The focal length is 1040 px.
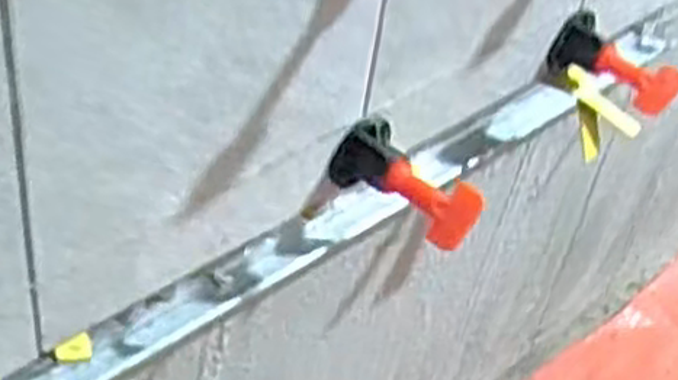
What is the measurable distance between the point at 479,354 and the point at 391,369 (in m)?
0.12

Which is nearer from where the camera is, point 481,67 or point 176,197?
point 176,197

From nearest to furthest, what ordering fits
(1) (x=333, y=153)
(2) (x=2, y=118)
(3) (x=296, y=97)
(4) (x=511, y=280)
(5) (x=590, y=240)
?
(2) (x=2, y=118), (3) (x=296, y=97), (1) (x=333, y=153), (4) (x=511, y=280), (5) (x=590, y=240)

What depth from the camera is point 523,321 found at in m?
0.78

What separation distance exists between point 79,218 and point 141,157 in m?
0.03

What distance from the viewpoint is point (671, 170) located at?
84.4cm

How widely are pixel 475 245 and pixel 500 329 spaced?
143 mm

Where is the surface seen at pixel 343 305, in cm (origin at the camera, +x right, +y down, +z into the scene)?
(0.2, 6.2, 55.6)

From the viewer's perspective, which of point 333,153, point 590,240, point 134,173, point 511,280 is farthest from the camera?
point 590,240

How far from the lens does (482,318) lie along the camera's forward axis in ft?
2.36

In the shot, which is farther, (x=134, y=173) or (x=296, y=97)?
(x=296, y=97)

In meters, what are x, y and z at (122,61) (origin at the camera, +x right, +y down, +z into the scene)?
(-0.062, -0.037, 0.296)

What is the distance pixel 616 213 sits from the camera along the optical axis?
806 millimetres

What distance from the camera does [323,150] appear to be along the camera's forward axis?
0.40 meters

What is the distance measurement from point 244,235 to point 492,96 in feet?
0.49

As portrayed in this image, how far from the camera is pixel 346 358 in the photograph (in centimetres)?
60.1

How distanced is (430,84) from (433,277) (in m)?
0.21

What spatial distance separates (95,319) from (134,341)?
0.199 ft

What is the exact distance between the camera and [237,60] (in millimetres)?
333

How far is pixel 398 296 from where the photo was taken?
0.60m

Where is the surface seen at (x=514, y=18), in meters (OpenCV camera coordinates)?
(0.076, -0.074, 0.455)

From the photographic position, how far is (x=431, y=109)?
0.45m

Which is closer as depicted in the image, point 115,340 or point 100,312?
point 100,312
